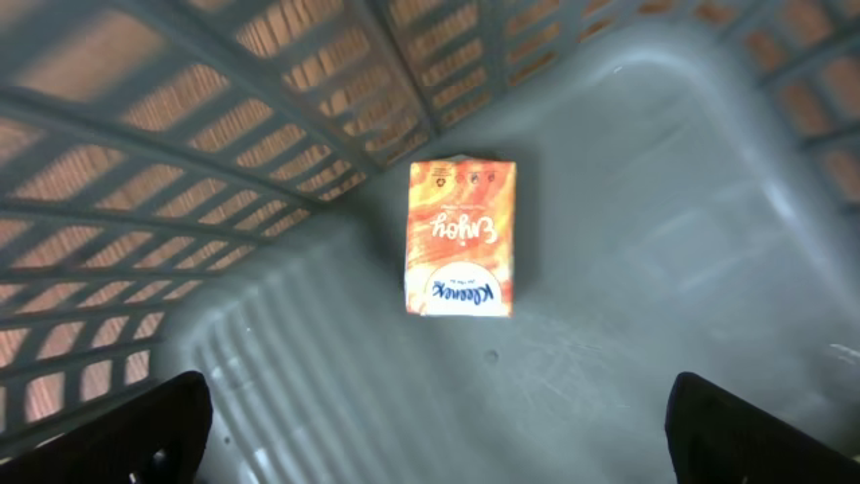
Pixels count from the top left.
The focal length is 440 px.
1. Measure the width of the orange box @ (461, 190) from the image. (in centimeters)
Around 5 cm, I'd say.
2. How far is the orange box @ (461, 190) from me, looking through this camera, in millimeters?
Depth: 209 mm.
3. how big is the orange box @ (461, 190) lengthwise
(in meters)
close to 0.07 m
